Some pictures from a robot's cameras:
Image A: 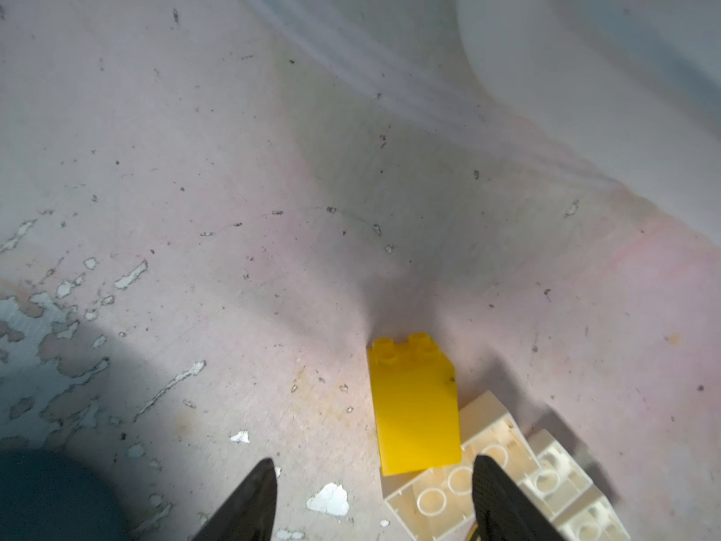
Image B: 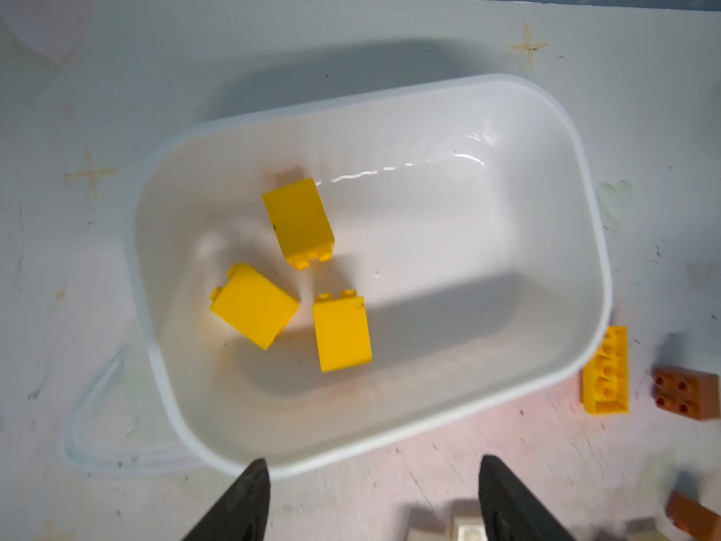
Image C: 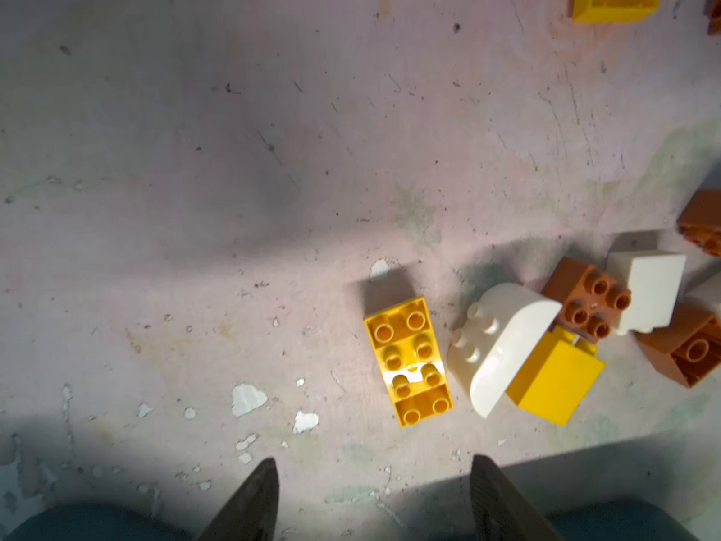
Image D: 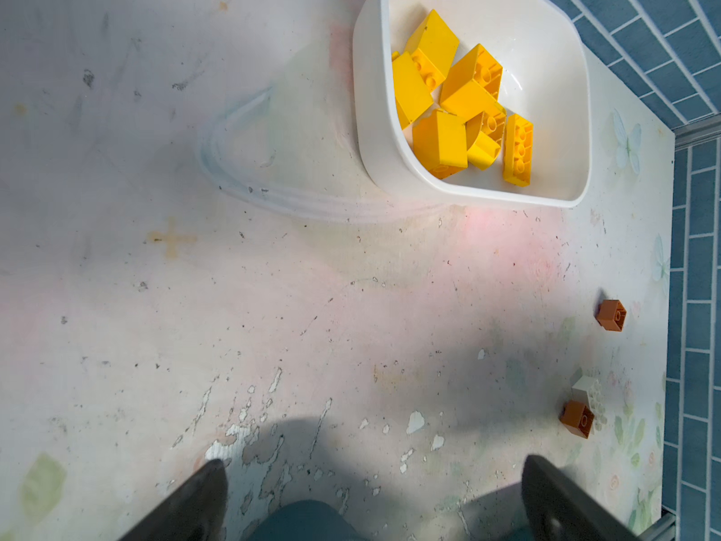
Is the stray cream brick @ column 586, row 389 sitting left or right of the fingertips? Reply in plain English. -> To reach the stray cream brick @ column 586, row 389, the hand has to go right.
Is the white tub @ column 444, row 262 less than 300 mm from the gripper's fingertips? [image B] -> Yes.
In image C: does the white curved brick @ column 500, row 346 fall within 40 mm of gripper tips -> No.
